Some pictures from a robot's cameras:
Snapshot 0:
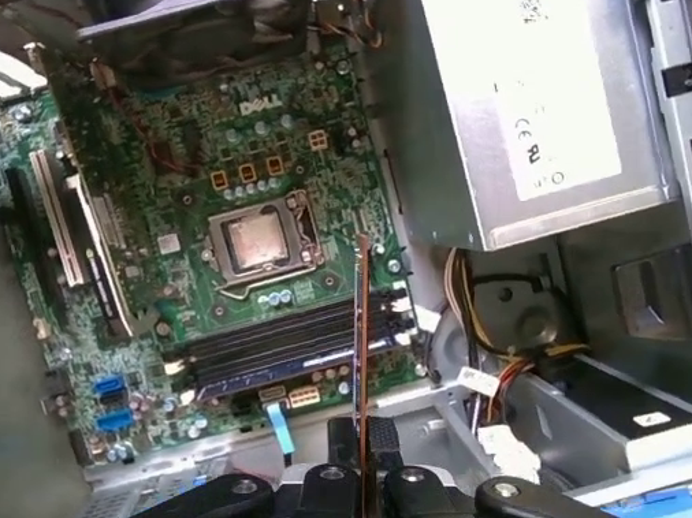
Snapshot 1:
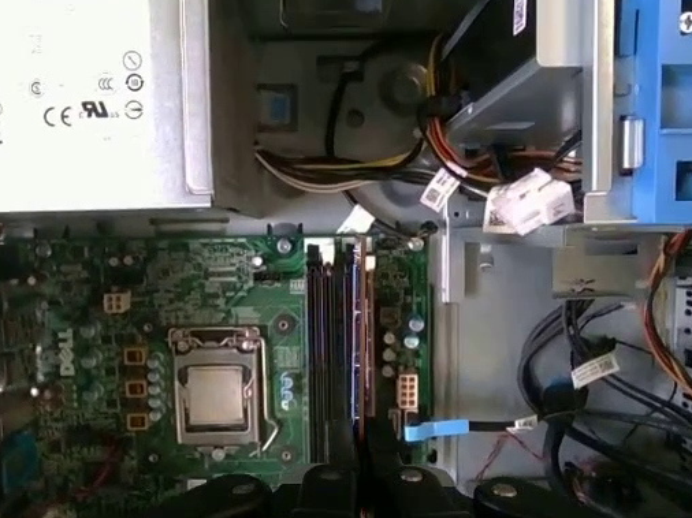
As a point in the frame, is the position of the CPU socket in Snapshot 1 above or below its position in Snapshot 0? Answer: below
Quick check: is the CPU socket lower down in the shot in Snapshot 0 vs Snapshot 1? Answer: no
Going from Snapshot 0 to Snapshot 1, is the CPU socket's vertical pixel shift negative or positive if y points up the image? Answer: negative
